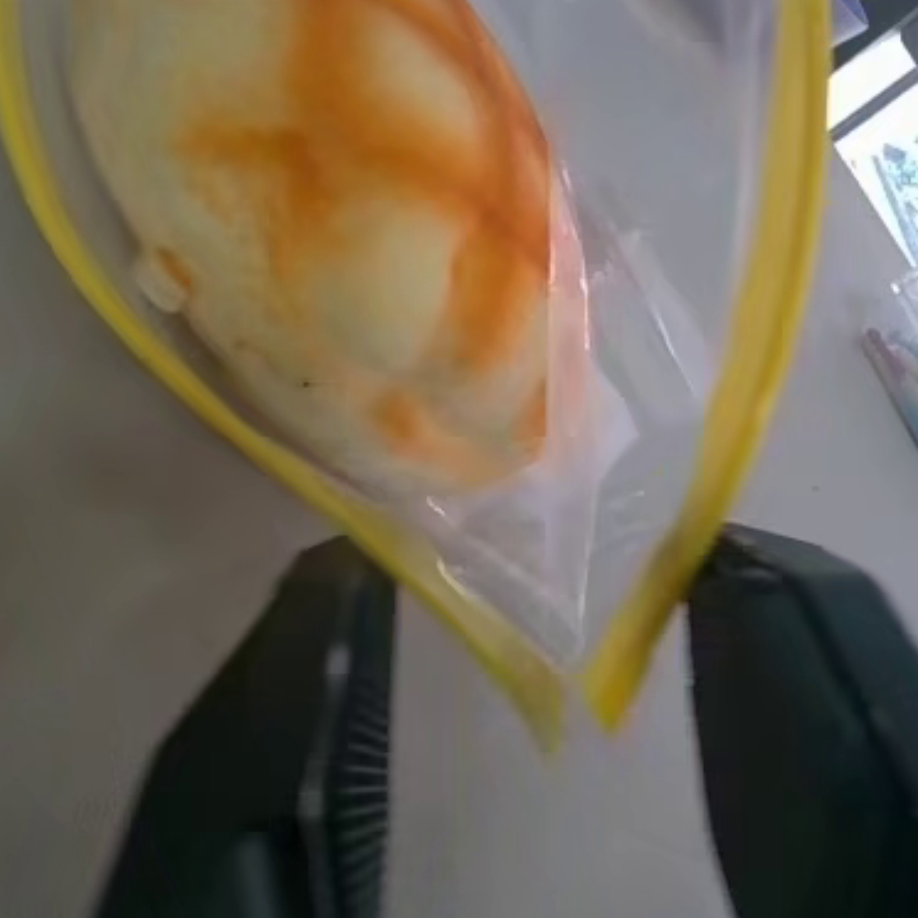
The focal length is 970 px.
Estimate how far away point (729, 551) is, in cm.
8.6
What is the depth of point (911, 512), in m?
0.374
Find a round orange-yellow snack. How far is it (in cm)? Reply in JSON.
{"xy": [309, 124], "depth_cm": 9.9}
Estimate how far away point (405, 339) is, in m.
0.103
